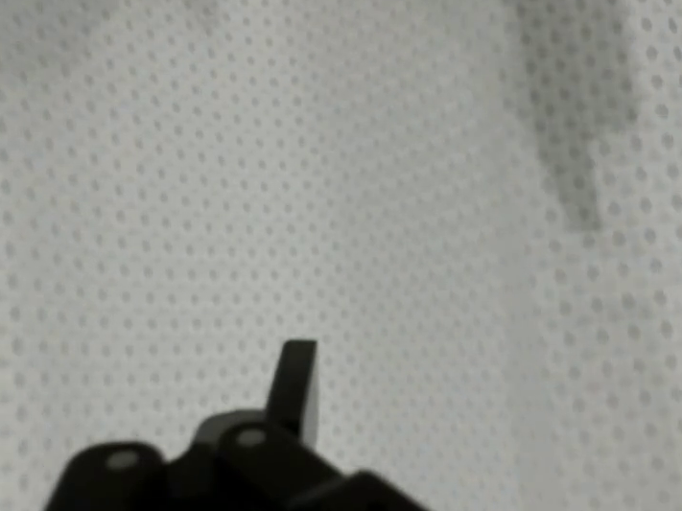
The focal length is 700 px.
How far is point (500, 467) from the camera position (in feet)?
0.938

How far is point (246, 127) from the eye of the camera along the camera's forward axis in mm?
312

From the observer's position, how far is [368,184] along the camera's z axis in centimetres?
31.3

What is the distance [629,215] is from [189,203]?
0.592 feet

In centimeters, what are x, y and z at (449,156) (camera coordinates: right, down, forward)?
(4.8, -4.3, 30.9)

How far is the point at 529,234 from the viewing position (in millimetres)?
289

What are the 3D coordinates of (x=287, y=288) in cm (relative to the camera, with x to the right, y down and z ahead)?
(-2.3, 1.4, 30.0)

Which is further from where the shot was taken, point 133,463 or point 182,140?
point 182,140

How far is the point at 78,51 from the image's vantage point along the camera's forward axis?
11.93 inches

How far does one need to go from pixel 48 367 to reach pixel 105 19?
0.146 metres

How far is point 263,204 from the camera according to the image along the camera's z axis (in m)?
0.307

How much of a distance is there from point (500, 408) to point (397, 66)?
0.158 meters

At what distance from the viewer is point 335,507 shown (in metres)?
0.088

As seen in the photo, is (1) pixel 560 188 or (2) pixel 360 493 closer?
(2) pixel 360 493

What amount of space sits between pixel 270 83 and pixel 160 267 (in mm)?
94

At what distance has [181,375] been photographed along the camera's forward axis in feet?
0.934

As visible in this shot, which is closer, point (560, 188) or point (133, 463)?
point (133, 463)

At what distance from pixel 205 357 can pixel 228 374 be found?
0.012 metres

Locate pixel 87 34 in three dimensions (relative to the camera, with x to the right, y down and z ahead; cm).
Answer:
(-10.5, -9.2, 30.5)

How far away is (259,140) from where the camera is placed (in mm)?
312

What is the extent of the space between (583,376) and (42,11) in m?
0.266
